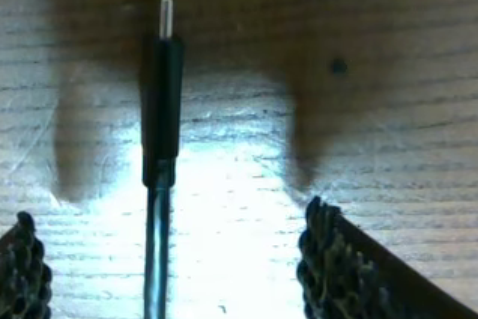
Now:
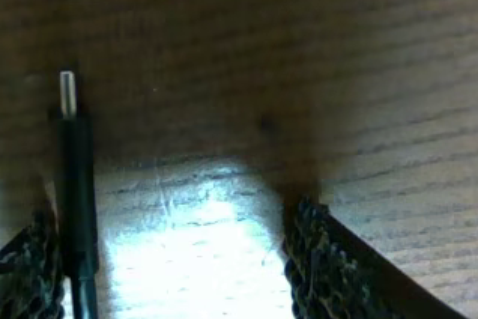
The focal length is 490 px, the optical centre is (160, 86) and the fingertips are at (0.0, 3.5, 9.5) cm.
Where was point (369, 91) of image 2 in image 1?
[436, 43]
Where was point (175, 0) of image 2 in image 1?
out of view
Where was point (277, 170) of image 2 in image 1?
[341, 114]
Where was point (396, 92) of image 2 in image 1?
[462, 47]
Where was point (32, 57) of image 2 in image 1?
out of view
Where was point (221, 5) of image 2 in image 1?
out of view
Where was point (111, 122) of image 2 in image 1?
[196, 53]
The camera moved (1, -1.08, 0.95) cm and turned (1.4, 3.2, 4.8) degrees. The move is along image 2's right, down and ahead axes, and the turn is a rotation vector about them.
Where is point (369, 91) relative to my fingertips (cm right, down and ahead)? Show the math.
Match in image 1: (436, 43)
Lens distortion: small
Without the rotation = (436, 43) rotated by (-1.4, -3.2, -4.8) degrees = (397, 35)
Parallax in y = 35 - 91 = -56 px
Pixels from centre = 35 - 86 = -51 px
Depth = (focal length * move down - pixels from centre * move ahead) / parallax = (490 * (-1.08) - (-51) * 0.95) / (-56) = (-529.2 - (-48.45)) / (-56) = -480.75 / (-56) = 8.6 cm
Right of the camera = (x - centre x) * depth / focal length = (369 - 160) * 8.6 / 490 = 3.7 cm
Down from the camera = (y - centre y) * depth / focal length = (91 - 86) * 8.6 / 490 = 0.1 cm
From the fingertips = (right, down, depth) - fingertips = (3.7, 0.1, 8.6) - (0.0, 3.5, 9.5) = (3.7, -3.4, -0.9) cm
Is that point where the fingertips would close? no
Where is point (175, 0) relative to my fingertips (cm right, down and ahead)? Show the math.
Match in image 1: out of view, so can't triangulate
Depth by eye ~ 8.1 cm
Right of the camera = (x - centre x) * depth / focal length = (175 - 160) * 8.1 / 490 = 0.2 cm
Down from the camera = (y - centre y) * depth / focal length = (0 - 86) * 8.1 / 490 = -1.4 cm
From the fingertips = (right, down, depth) - fingertips = (0.2, -1.4, 8.1) - (0.0, 3.5, 9.5) = (0.2, -4.9, -1.4) cm
Is that point where the fingertips would close? no
